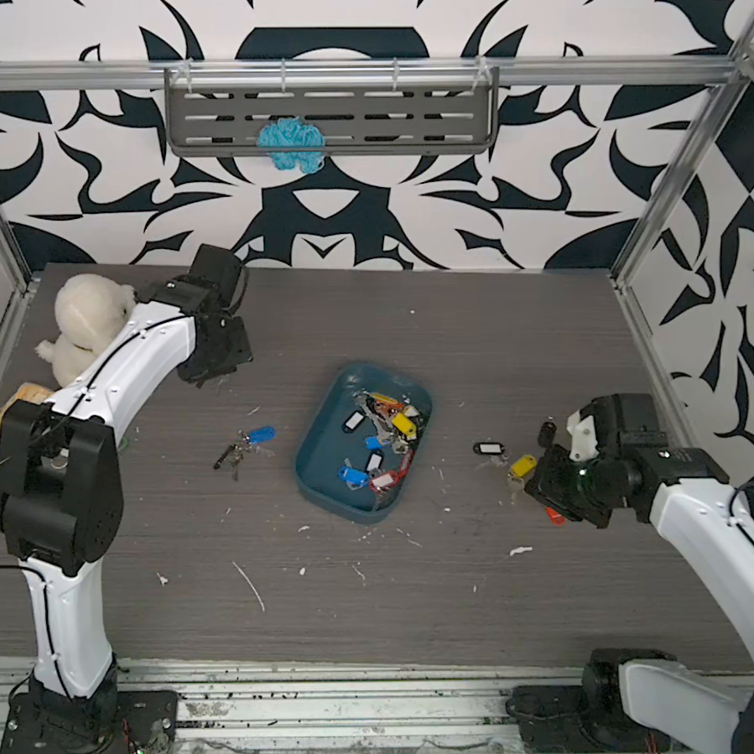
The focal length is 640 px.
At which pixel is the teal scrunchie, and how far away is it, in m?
(295, 144), 0.924 m
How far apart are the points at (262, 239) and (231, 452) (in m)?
0.437
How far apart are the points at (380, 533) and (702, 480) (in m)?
0.439
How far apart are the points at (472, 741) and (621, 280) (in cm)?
89.7
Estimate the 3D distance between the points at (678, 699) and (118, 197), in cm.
103.6
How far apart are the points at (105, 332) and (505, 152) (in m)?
0.713
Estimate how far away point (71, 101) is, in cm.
98.5
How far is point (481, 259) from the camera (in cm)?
124.8
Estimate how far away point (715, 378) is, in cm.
102.1
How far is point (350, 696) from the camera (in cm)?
78.6
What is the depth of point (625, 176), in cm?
112.0
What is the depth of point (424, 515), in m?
0.924
